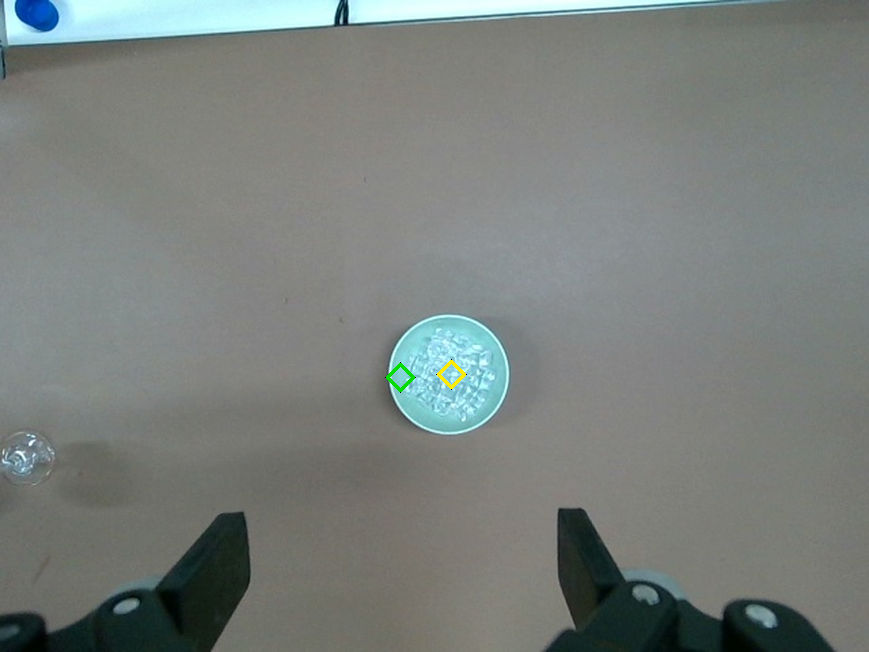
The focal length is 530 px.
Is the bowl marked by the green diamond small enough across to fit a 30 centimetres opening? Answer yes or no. Yes.
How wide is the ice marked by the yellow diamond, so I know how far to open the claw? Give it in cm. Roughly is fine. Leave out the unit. 10
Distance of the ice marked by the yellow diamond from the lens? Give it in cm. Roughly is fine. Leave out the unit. 62
